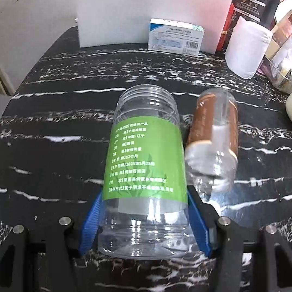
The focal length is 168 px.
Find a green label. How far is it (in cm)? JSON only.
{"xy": [146, 158], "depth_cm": 9.9}
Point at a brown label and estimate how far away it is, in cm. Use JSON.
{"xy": [203, 120], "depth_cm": 17.7}
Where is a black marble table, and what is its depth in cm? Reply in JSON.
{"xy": [52, 142], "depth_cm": 21.1}
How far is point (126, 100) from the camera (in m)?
0.133
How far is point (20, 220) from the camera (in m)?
0.149
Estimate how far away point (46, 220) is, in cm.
15.5
